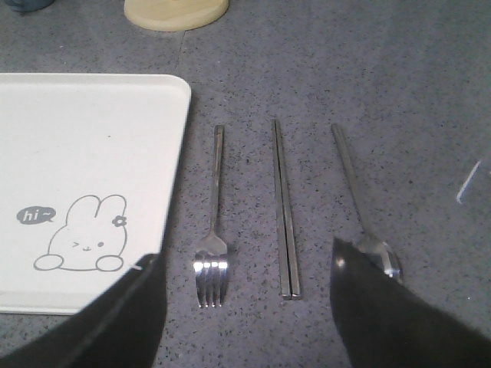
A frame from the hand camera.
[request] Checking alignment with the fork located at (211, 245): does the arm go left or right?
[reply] Left, no doubt.
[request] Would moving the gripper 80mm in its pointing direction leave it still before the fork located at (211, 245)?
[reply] Yes.
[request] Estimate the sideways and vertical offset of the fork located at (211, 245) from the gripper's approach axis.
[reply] The gripper should go 29mm to the left and 82mm down.
